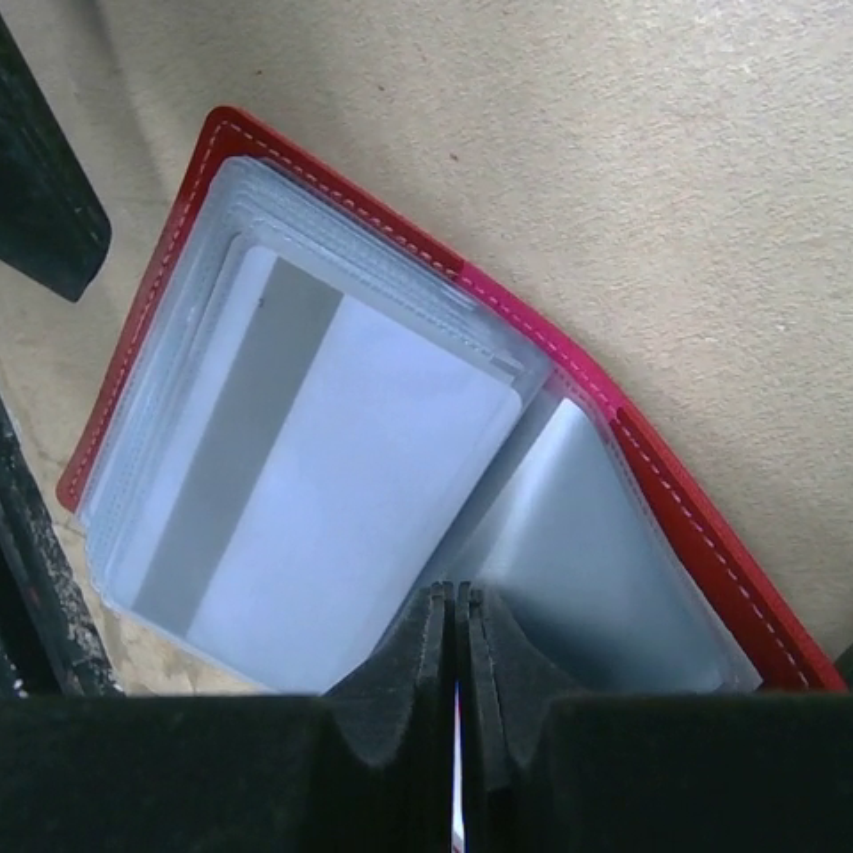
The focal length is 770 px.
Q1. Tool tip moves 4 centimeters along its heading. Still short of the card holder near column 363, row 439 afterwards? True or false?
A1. False

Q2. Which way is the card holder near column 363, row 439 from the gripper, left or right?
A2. Left

